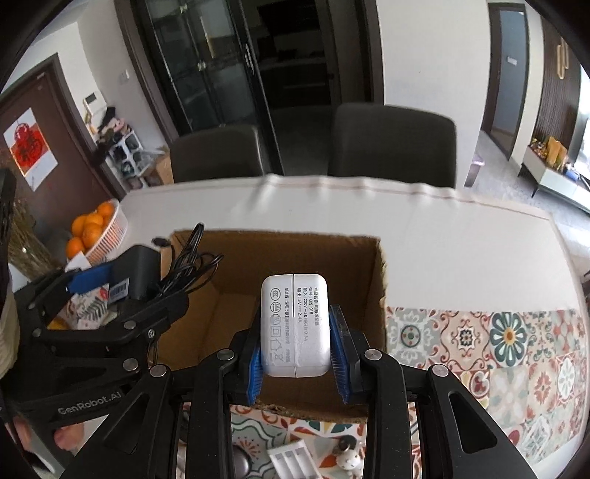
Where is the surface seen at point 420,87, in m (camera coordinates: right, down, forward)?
(0.639, -0.866, 0.818)

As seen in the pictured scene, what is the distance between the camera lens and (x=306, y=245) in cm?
21.4

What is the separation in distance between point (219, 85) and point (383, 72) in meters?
1.036

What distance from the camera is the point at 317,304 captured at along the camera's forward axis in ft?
0.301

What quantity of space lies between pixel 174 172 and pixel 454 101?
1.396 meters

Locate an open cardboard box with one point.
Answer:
(376, 295)

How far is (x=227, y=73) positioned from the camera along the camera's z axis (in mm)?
1070

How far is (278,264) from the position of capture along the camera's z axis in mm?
244

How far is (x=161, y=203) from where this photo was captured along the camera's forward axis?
0.588 meters

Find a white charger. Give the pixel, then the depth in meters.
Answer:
[294,324], 0.088 meters

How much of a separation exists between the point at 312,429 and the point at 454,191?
1.753 ft

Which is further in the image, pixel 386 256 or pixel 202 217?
pixel 202 217

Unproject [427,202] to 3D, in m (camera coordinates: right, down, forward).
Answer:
(0.273, -0.108, 0.415)

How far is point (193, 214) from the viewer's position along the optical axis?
0.517 metres

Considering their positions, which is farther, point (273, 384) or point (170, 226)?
point (170, 226)

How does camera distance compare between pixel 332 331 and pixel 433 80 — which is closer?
pixel 332 331

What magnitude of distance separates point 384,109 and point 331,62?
928 millimetres

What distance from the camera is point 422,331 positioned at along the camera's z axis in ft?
0.894

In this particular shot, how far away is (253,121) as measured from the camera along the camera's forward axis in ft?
4.519
